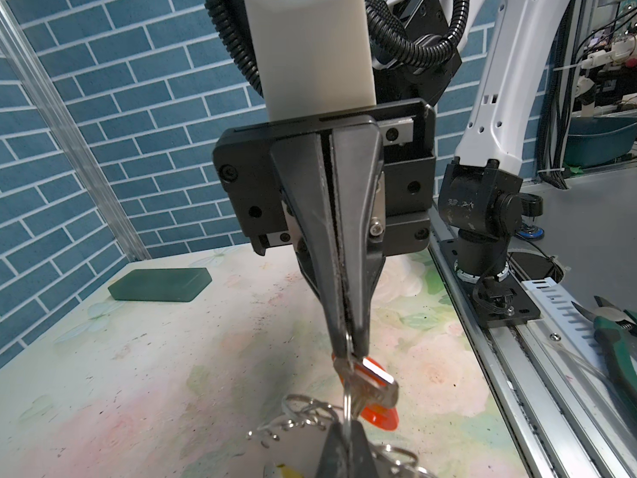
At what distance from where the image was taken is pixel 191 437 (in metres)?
0.298

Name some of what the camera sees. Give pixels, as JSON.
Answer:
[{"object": "orange key", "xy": [379, 417]}]

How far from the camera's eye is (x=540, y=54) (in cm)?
28.7

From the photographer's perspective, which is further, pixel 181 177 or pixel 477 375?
pixel 181 177

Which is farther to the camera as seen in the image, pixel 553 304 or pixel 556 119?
pixel 556 119

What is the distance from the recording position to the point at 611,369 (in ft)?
0.751

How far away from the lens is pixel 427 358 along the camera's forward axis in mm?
306

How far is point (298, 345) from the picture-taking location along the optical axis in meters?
0.373

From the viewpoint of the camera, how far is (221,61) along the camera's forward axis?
60.7 cm

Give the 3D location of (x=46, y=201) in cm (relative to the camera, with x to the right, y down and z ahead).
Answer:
(-53.7, -6.7, 63.8)

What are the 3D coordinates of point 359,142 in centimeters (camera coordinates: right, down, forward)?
(1.5, -3.1, 10.6)

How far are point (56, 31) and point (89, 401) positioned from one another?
631 millimetres

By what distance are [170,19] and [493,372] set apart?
28.93 inches

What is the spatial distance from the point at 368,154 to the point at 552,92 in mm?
667

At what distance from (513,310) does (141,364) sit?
493mm

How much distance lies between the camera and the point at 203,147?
2.242 ft

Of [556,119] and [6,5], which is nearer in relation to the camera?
[556,119]

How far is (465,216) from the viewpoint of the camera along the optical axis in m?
0.327
